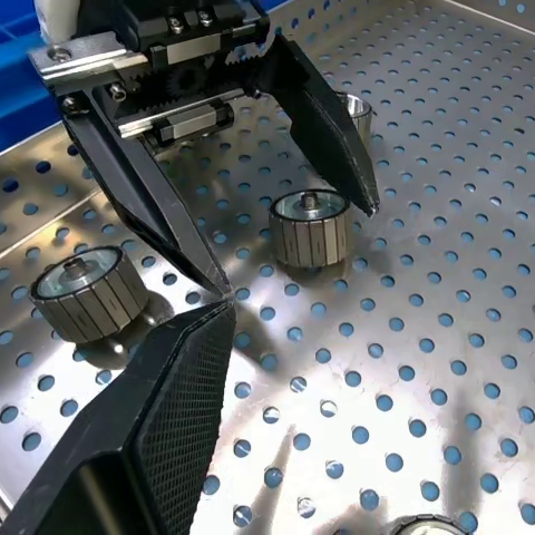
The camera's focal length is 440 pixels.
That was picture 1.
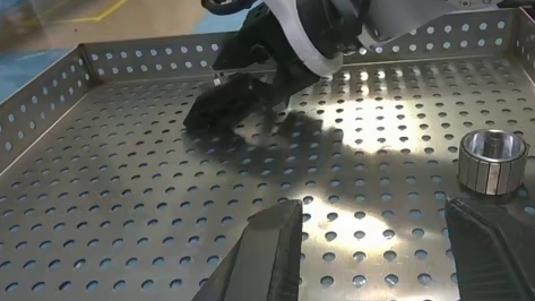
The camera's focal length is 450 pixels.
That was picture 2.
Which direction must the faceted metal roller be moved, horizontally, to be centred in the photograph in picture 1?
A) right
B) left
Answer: A
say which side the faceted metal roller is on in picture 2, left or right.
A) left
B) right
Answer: B
